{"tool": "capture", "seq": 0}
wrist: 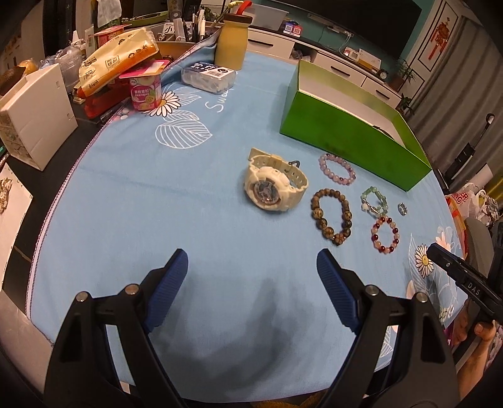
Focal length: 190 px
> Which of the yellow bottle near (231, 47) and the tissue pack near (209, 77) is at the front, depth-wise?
tissue pack
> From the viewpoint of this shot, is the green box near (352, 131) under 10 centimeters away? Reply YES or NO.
NO
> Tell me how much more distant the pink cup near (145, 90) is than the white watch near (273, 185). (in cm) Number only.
4.3
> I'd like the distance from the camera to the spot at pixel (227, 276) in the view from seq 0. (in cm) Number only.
15.0
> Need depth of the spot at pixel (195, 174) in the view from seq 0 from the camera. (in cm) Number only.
19.6
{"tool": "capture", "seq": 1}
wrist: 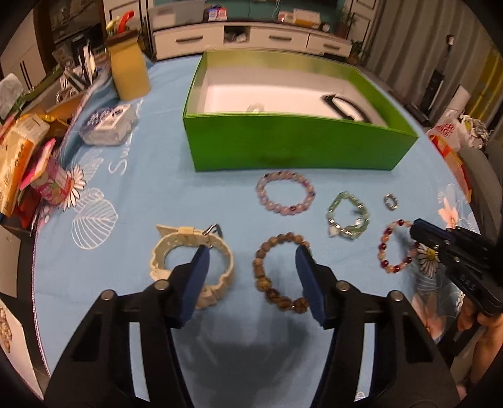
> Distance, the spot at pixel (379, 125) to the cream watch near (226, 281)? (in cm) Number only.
30.4
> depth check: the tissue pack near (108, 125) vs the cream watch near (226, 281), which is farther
tissue pack
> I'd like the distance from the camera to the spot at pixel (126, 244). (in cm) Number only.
15.3
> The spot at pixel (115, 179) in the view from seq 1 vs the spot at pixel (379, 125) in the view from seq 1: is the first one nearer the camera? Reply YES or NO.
YES
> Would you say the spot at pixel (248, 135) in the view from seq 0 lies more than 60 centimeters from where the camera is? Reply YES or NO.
NO
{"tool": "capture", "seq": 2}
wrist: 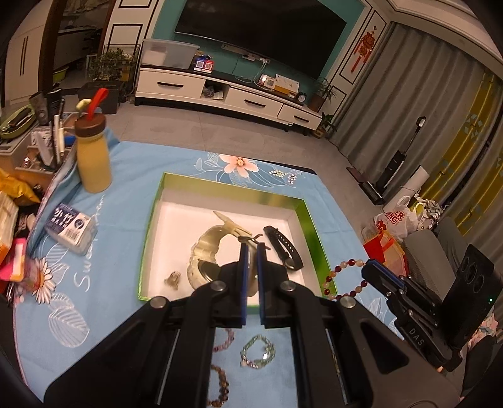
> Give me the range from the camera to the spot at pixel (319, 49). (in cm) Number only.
161.0
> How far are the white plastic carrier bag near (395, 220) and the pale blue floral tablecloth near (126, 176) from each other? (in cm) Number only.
132.0
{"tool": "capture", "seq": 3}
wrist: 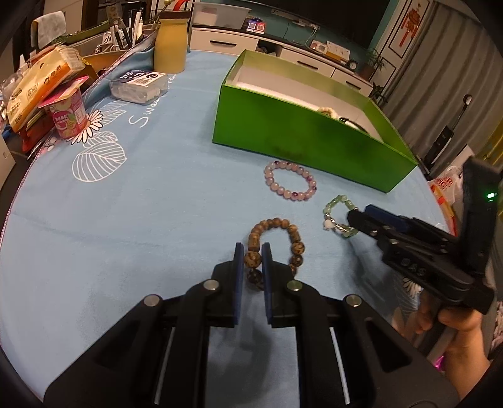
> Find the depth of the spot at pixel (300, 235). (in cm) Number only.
17.2
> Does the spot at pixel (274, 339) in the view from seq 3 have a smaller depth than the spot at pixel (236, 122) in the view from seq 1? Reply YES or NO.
YES
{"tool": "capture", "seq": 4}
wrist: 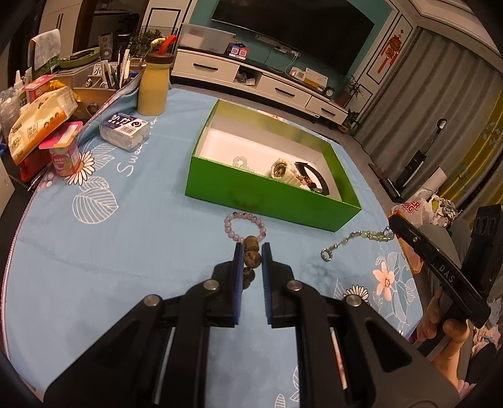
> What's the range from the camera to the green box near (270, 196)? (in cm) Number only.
26.4
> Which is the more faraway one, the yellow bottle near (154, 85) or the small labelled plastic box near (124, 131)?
yellow bottle
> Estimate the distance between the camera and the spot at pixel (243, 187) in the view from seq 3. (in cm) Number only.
18.6
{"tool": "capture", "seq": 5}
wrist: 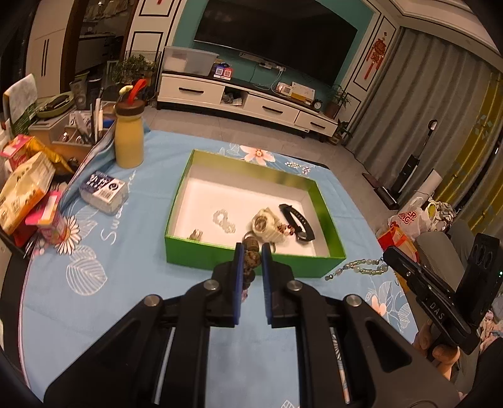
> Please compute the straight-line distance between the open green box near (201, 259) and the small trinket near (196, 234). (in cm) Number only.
5.5
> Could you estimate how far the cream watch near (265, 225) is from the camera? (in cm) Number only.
32.8
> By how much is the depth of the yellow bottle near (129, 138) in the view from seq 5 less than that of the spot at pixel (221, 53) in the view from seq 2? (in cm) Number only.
119.4
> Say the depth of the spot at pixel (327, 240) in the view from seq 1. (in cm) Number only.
17.2
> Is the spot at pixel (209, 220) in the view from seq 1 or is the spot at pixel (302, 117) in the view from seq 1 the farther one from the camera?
spot at pixel (209, 220) in the view from seq 1
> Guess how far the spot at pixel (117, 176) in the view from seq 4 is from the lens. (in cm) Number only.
23.5
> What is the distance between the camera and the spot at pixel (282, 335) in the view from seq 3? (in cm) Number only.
11.8
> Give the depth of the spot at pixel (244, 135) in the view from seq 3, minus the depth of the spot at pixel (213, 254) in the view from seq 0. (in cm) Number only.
4.1
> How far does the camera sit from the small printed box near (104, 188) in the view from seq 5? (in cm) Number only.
26.0
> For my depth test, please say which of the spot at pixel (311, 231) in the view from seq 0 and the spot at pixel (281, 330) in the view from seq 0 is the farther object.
spot at pixel (311, 231) in the view from seq 0
